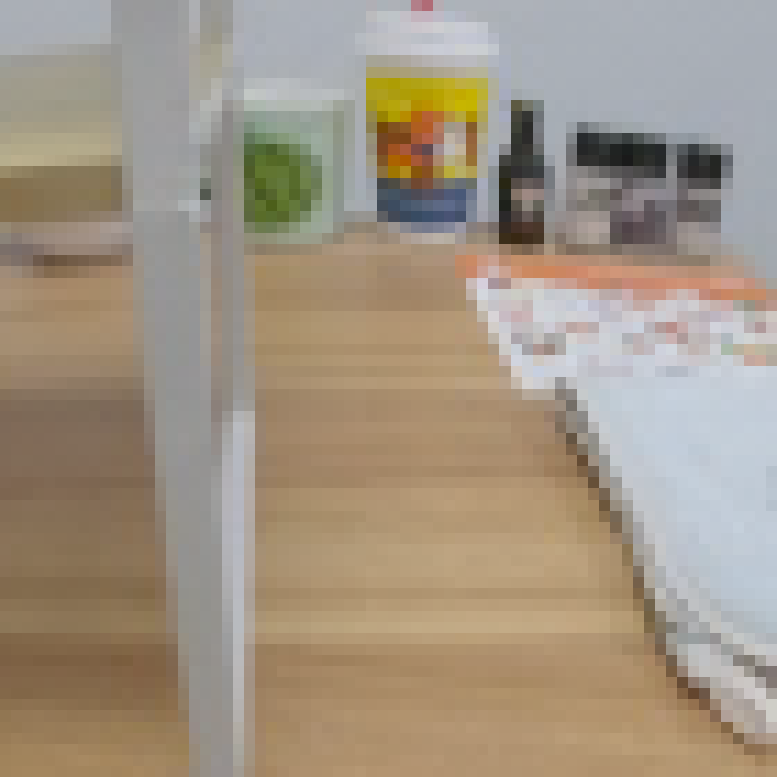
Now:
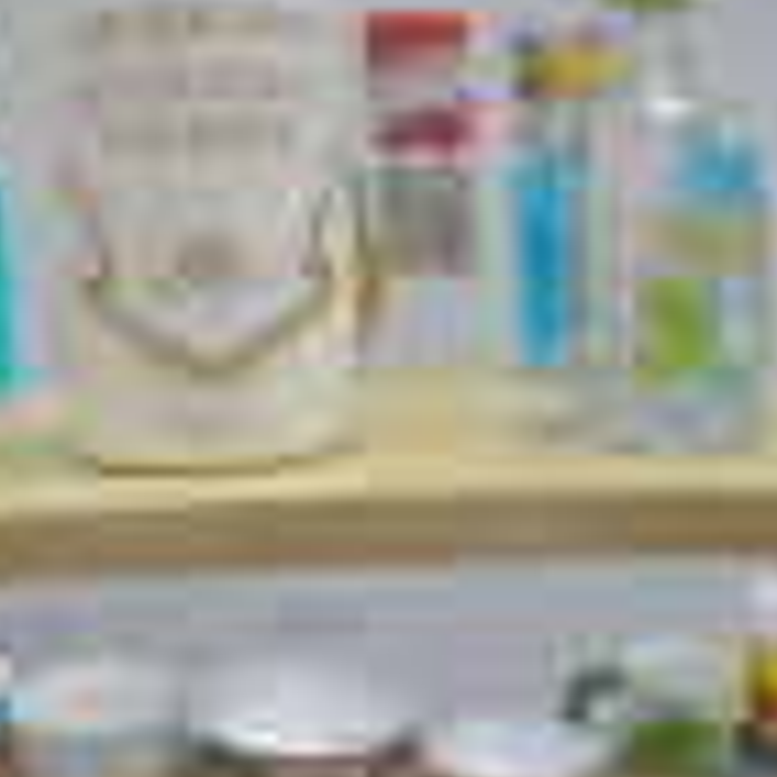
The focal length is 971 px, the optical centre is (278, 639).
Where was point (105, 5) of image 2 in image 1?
out of view
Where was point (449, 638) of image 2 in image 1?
hidden
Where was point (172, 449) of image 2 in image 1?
out of view
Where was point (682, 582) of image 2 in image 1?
hidden
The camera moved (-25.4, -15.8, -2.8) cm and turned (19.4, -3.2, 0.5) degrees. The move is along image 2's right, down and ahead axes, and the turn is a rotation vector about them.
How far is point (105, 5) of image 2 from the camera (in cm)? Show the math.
Same point in image 1: out of view, so can't triangulate
Estimated depth ≈ 12.8 cm
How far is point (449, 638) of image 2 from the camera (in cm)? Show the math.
Same point in image 1: hidden, so can't triangulate
Estimated depth ≈ 212.5 cm
